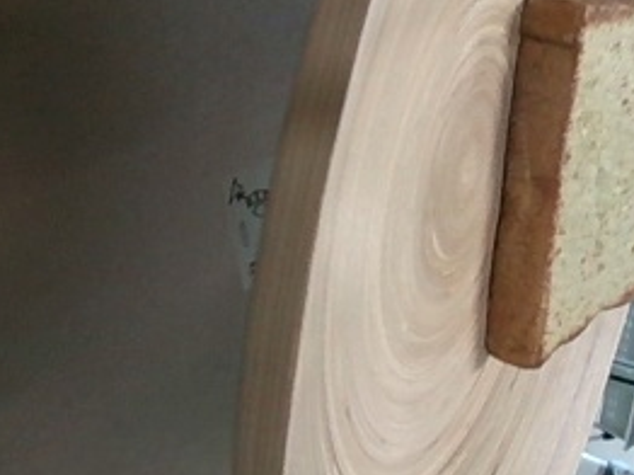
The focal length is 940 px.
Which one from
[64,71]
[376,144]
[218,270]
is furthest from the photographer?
[218,270]

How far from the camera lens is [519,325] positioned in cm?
26.3

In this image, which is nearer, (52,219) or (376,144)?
(376,144)

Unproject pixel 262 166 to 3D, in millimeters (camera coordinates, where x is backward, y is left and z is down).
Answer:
(-335, 19, -26)

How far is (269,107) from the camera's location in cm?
32.9

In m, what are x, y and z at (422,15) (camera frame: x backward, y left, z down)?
(-0.182, -0.021, -0.043)

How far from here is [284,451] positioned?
0.420ft

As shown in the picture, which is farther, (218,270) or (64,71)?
(218,270)

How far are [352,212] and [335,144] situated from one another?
5.9cm

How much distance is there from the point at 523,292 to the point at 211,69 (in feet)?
0.38

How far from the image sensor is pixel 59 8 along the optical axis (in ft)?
0.73

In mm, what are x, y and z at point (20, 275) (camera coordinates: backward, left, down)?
(-231, 73, 9)

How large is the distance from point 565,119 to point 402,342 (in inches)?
2.90

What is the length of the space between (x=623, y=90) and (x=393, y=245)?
93 millimetres

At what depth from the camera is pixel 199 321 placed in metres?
0.32

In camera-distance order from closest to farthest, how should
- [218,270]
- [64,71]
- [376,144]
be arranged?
[376,144], [64,71], [218,270]

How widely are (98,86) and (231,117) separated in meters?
0.07

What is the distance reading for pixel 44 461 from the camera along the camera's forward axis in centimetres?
25.7

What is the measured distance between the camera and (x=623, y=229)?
27.5cm

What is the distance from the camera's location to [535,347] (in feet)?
0.87

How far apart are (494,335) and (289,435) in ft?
0.47

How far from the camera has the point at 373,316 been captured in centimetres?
19.9

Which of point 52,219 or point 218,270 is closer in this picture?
point 52,219
